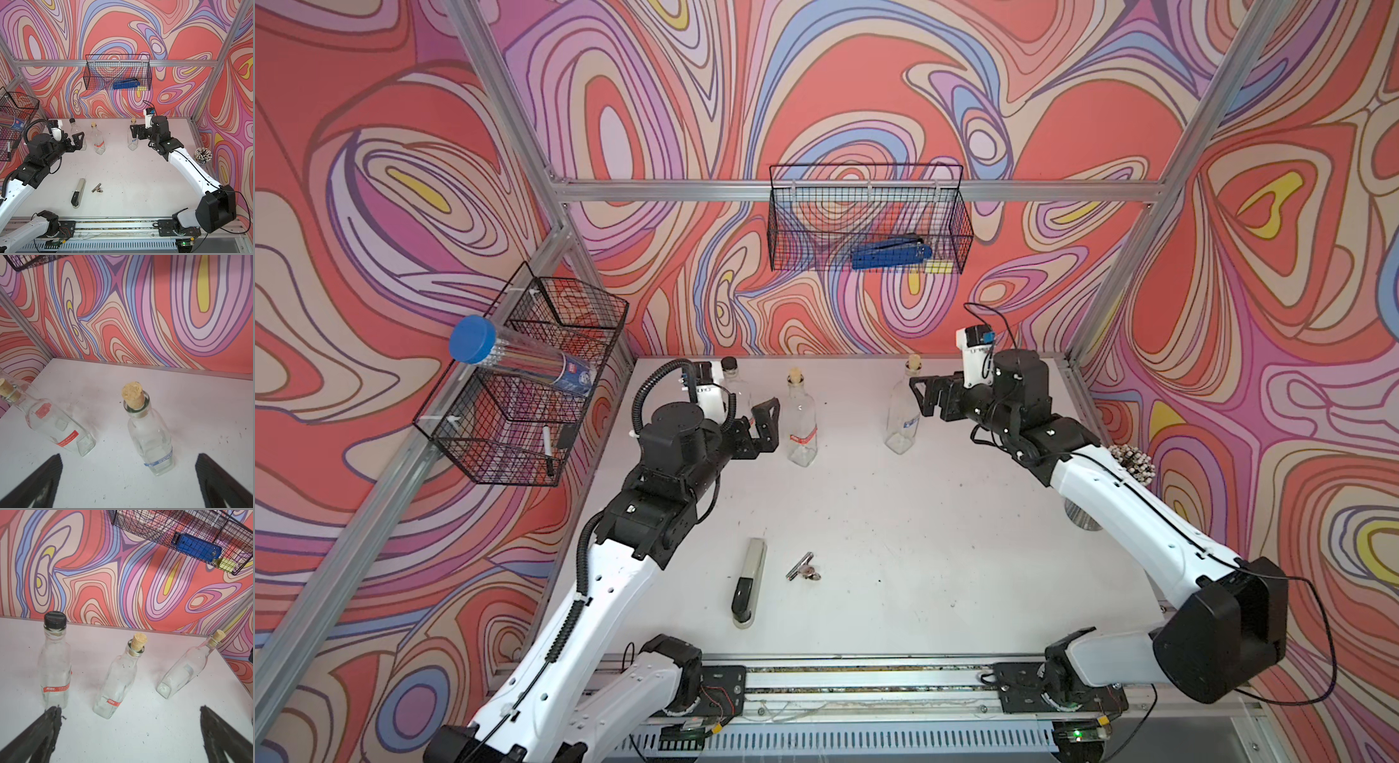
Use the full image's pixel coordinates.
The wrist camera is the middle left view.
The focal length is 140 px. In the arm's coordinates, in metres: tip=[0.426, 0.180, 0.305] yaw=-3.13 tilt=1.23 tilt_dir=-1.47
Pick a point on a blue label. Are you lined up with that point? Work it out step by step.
Blue label: at (162, 459)
Going straight down, the gripper lands at: (161, 505)
Error right in the image ≈ 0.018 m
Error up in the image ≈ 0.049 m
Image right, in the arm's axes = (cos(yaw), sin(yaw)) = (cos(-3.13), sin(-3.13)) = (-1.000, -0.012)
Image up, in the arm's axes = (-sin(yaw), cos(yaw)) = (0.012, -1.000)
Move = error right × image right + error up × image up = 0.018 × (-1.000, -0.012) + 0.049 × (0.012, -1.000) = (-0.017, -0.049) m
Goal = tip + move = (0.426, 0.180) + (-0.017, -0.049) = (0.409, 0.131) m
Distance to move = √((-0.017)² + (-0.049)²) = 0.052 m
Lined up (within 0.02 m)? 0.052 ≥ 0.02, so no
